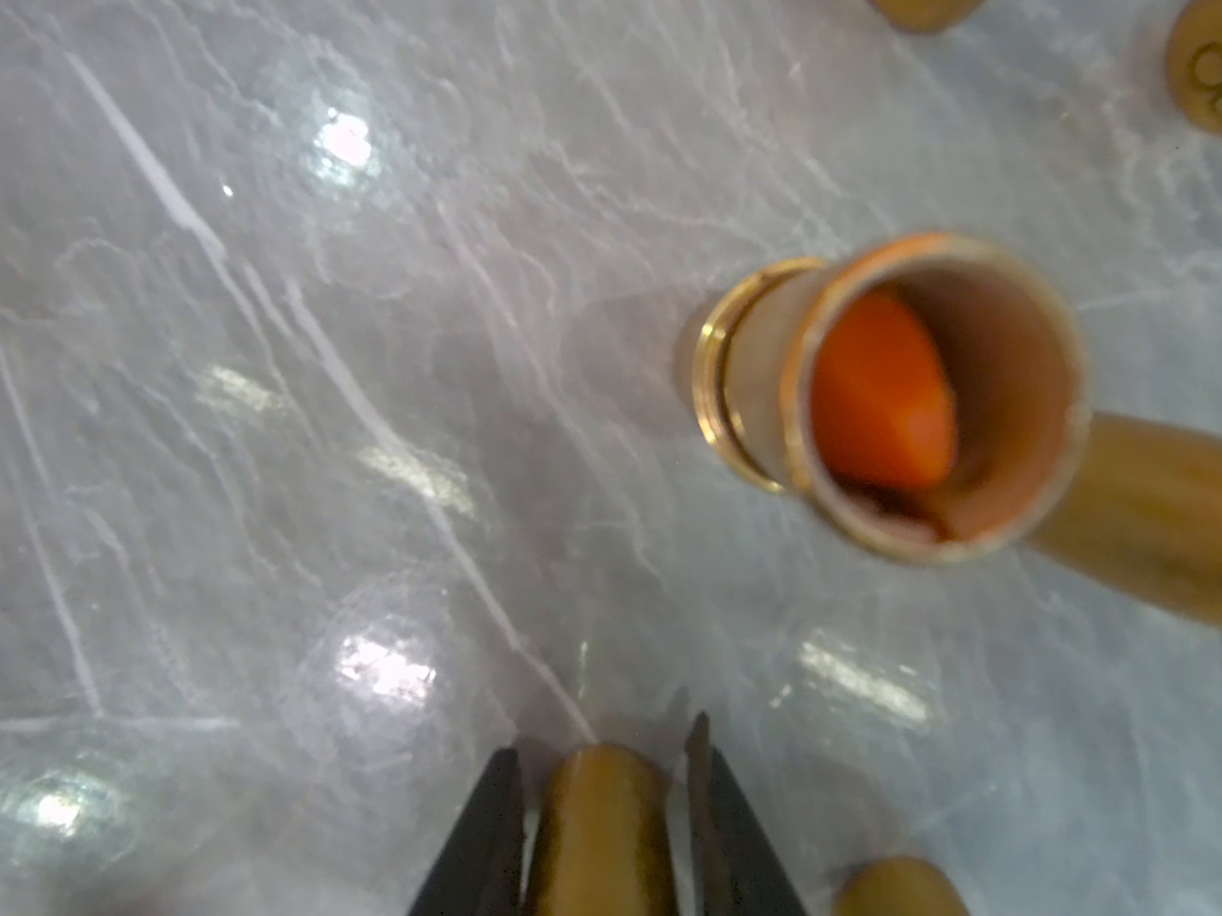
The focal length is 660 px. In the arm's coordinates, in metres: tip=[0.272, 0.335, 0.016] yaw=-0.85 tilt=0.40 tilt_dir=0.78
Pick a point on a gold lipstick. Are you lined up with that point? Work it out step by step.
Gold lipstick: pixel (599, 852)
Going straight down, the gripper lands at: (612, 784)
Offset right in the picture ≈ -0.002 m
Offset up in the picture ≈ 0.004 m
Picture right, in the arm's axes = (cos(yaw), sin(yaw)) = (cos(-0.85), sin(-0.85)) = (0.660, -0.751)
Picture up, in the arm's axes = (-sin(yaw), cos(yaw)) = (0.751, 0.660)
Move = offset right × picture right + offset up × picture up = -0.002 × (0.660, -0.751) + 0.004 × (0.751, 0.660) = (0.002, 0.004) m
New position = tip + move = (0.272, 0.335) + (0.002, 0.004) = (0.274, 0.339) m
Length of the move = √(0.002² + 0.004²) = 0.004 m
Lined up (within 0.02 m)? 0.004 < 0.02, so yes
